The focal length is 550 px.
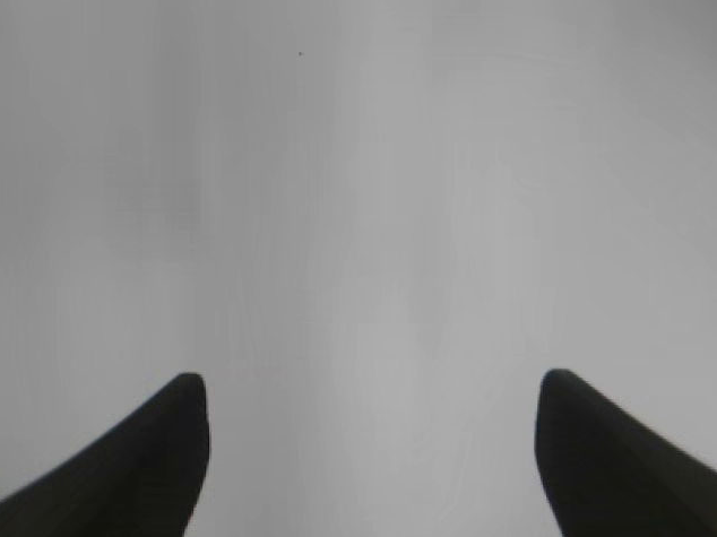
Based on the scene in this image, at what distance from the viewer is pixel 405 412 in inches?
10.57

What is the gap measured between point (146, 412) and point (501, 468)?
212mm

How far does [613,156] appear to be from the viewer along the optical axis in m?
0.252

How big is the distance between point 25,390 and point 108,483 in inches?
9.14

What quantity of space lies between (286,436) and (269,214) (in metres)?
0.108

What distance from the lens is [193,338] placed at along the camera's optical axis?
0.879 ft

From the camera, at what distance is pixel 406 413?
268 mm

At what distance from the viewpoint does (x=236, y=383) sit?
0.270 meters

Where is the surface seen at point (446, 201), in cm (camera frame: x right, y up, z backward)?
(4.1, 3.1, -25.7)

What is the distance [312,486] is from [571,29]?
0.244 meters

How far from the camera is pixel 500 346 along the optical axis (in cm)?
26.3

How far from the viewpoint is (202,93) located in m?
0.255

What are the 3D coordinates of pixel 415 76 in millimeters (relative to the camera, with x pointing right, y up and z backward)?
(26, 88, -251)

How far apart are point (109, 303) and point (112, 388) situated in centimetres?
4.1

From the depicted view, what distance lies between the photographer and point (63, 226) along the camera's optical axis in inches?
10.39

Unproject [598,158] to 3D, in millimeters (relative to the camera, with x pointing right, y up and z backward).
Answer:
(109, 50, -252)

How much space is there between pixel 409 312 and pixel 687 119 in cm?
15.2

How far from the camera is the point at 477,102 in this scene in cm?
25.2
